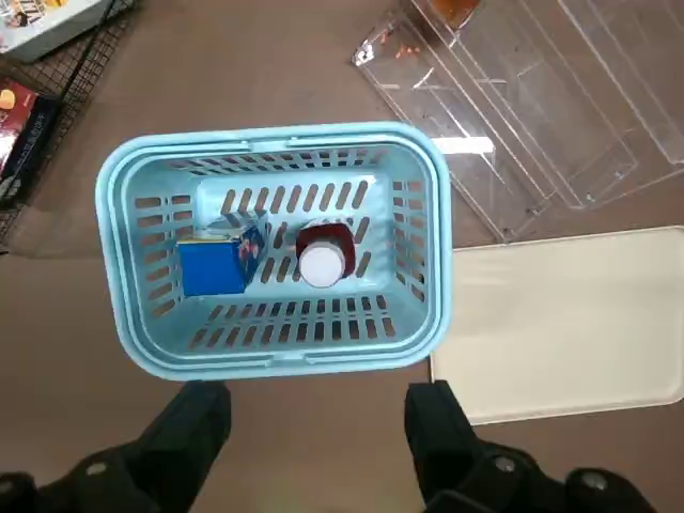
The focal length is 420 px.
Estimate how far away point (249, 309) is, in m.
0.529
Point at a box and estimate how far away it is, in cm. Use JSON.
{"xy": [215, 268], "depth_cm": 37.5}
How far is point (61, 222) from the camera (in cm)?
55.1
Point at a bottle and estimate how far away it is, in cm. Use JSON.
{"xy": [324, 264], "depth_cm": 36.0}
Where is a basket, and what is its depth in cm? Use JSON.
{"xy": [279, 362], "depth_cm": 40.8}
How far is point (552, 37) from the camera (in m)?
0.522
